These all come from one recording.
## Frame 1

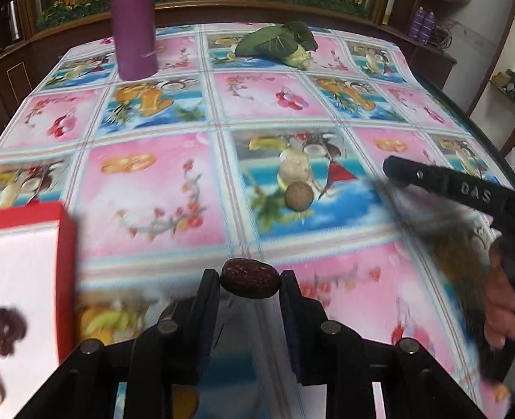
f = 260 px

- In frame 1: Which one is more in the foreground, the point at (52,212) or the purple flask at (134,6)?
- Depth-wise, of the point at (52,212) and the purple flask at (134,6), the nearer is the point at (52,212).
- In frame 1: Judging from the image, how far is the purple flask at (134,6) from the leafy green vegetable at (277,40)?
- The distance of the purple flask at (134,6) from the leafy green vegetable at (277,40) is about 0.227m.
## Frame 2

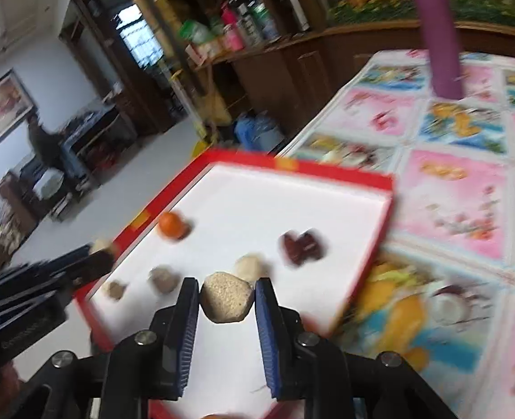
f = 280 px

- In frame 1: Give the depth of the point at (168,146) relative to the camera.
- The estimated depth of the point at (168,146) from the camera is 0.233m.
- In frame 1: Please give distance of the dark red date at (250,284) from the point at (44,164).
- Straight-line distance, the dark red date at (250,284) to the point at (44,164): 0.248m.
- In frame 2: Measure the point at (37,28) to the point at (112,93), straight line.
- A string stretched from the point at (37,28) to the point at (112,93) would measure 2.041m.
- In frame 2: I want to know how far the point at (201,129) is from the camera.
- The point at (201,129) lies at roughly 2.358m from the camera.
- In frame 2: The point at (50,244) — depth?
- The distance between the camera and the point at (50,244) comes out to 2.435m.
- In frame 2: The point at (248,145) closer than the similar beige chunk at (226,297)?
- No
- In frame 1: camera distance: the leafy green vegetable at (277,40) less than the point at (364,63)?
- Yes
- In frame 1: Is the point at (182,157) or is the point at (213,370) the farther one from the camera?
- Of the two, the point at (182,157) and the point at (213,370), the farther is the point at (182,157).
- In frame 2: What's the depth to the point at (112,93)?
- Relative to the camera, the point at (112,93) sits at a depth of 3.656m.
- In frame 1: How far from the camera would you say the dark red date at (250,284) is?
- From where the picture was taken, the dark red date at (250,284) is about 0.116m away.
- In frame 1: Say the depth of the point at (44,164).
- As far as I can tell, the point at (44,164) is 0.205m from the camera.
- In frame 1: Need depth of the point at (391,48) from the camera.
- Along the camera's viewing axis, the point at (391,48) is 0.486m out.
